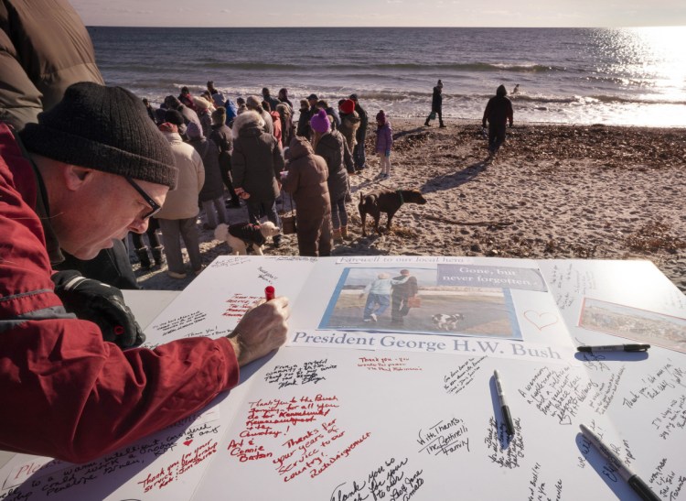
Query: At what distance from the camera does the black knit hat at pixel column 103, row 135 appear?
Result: approximately 66.7 cm
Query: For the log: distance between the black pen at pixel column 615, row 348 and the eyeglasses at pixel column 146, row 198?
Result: approximately 83.4 cm
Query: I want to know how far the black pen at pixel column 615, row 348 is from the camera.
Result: approximately 84.4 cm
